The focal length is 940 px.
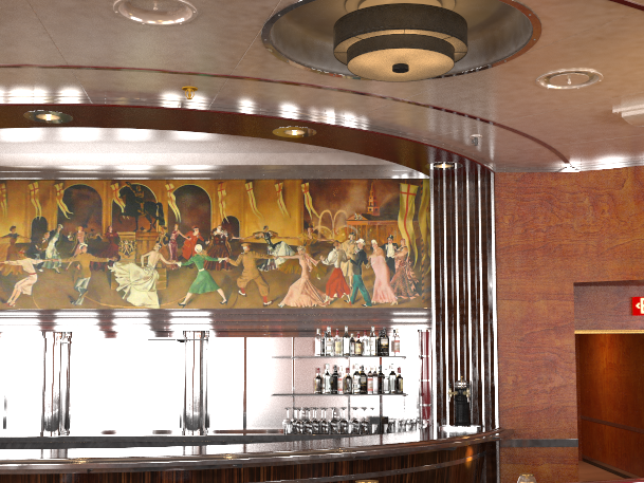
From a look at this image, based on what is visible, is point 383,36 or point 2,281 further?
point 2,281

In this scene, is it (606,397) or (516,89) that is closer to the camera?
(516,89)

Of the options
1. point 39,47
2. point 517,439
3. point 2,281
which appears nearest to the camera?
point 39,47

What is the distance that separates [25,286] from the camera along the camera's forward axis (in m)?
9.57

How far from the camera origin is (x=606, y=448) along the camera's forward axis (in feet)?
46.5

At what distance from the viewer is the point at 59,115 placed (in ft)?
23.5

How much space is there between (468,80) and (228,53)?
5.53 ft

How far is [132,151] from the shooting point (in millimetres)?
9581

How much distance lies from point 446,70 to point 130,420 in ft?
18.2

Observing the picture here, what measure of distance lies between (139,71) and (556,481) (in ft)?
18.2

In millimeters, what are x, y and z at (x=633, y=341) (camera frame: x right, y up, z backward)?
(4332, -1395, -12851)

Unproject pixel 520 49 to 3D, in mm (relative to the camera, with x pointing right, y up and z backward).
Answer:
(1230, 1189, -5800)

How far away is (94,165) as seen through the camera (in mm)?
9658

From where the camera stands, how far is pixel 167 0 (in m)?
5.16

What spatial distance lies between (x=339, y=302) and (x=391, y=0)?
14.6 ft

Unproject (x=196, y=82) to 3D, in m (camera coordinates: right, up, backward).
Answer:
(-0.87, 1.09, -6.55)

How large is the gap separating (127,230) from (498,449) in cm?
430

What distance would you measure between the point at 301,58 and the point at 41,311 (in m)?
4.72

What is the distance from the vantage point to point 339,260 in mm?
9535

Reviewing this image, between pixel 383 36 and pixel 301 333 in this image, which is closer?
pixel 383 36

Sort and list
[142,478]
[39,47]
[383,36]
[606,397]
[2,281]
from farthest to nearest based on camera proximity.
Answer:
[606,397] → [2,281] → [142,478] → [39,47] → [383,36]

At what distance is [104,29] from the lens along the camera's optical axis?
5.51m

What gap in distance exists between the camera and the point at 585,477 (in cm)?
1341
